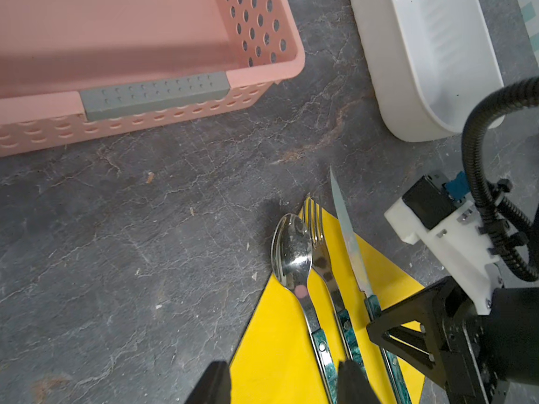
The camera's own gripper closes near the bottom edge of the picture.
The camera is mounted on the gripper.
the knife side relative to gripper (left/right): right
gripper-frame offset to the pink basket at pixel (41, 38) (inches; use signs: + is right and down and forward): -6.6, -3.3, +7.4
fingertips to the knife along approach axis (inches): 6.2
